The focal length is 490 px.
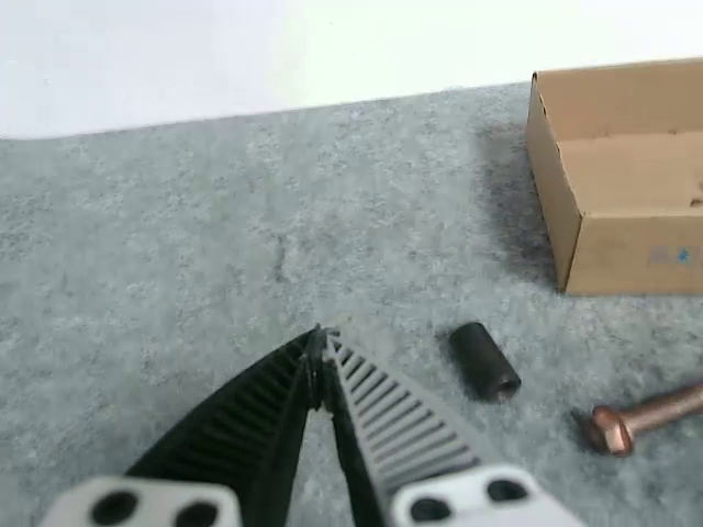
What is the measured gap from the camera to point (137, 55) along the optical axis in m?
0.419

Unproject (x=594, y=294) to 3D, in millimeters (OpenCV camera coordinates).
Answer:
(116, 15, 239)

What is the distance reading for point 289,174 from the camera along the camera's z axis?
1.201 feet

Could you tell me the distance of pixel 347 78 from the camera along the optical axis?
0.423 meters

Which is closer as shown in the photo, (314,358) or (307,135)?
(314,358)

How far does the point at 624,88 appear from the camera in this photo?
0.309 m

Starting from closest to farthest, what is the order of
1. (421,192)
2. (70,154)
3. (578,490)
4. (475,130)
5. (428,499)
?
1. (428,499)
2. (578,490)
3. (421,192)
4. (475,130)
5. (70,154)

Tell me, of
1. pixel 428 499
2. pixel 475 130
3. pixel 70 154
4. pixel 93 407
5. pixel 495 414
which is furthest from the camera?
pixel 70 154

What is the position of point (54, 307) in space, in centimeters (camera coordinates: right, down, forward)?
(-17.8, 2.6, 29.7)

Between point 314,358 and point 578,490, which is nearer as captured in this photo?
point 314,358

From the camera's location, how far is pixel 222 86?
1.422 feet

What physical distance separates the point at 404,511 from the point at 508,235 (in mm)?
231

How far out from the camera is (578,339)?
22.5 centimetres

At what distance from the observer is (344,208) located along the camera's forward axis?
0.325 metres

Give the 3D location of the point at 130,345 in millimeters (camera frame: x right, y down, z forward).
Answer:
(-119, 43, 266)

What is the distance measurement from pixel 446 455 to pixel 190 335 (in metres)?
0.206

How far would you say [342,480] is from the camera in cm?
19.5

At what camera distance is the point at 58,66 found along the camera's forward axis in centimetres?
42.9

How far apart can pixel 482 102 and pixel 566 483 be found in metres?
0.304

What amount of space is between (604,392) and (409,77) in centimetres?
30.6

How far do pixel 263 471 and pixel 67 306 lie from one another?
0.263 metres

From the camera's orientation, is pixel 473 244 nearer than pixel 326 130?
Yes

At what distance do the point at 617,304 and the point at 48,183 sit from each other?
0.422m
